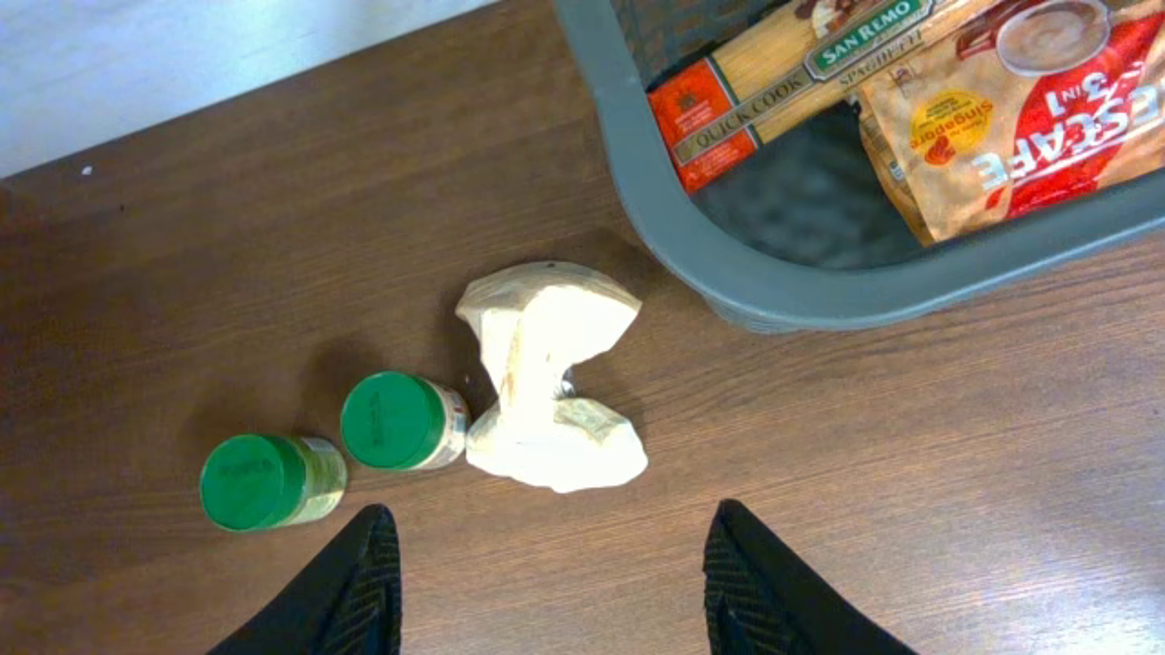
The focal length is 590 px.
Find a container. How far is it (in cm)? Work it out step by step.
Position in the image: (273, 483)
Edges: (273, 437), (273, 526)
Size in pixels = 526 − 437 = 89 px
Real size ≈ 6.1 cm
Depth = focal length × real size / size in pixels = 590 × 6.1 / 89 = 40.4 cm
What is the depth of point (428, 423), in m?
0.393
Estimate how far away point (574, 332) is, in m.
0.422
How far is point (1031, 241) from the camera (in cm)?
16.9
